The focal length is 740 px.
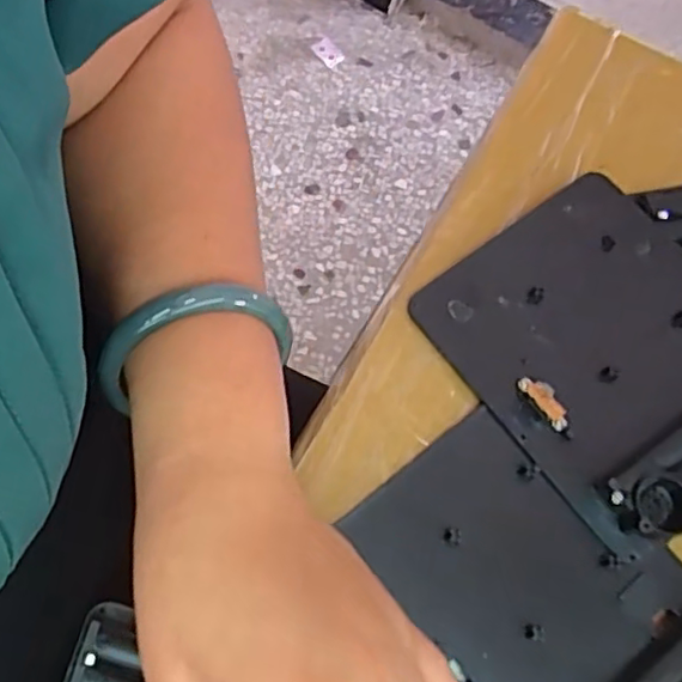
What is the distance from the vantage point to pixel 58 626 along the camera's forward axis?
307 millimetres

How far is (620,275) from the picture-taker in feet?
1.093

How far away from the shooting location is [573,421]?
1.017 ft

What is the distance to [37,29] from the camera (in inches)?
6.06

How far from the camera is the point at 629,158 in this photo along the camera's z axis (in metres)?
0.374

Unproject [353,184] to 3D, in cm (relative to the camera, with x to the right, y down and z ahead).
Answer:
(1.6, -26.0, 123.9)

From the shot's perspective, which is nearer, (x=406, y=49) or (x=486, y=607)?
(x=486, y=607)

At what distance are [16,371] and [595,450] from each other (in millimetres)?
226

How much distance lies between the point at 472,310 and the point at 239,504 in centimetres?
14.7

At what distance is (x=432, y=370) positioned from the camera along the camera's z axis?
1.047 feet

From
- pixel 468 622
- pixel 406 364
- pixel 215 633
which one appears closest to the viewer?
pixel 215 633

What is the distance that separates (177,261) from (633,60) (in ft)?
0.874

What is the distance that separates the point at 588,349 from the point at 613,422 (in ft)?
0.102

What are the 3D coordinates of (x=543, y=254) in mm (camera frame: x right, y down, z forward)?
(85, -38, 333)

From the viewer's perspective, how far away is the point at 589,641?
288mm

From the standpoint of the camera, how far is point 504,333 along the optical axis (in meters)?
0.323

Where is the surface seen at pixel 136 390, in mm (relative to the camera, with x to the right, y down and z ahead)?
(-68, 17, 239)

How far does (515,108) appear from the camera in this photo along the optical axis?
0.371 m

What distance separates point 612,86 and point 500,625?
261 millimetres

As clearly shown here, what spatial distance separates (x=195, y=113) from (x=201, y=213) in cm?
4.2

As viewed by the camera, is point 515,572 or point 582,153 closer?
point 515,572

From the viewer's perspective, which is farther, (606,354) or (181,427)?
(606,354)

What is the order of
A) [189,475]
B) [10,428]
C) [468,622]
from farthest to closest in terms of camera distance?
[468,622] > [189,475] > [10,428]
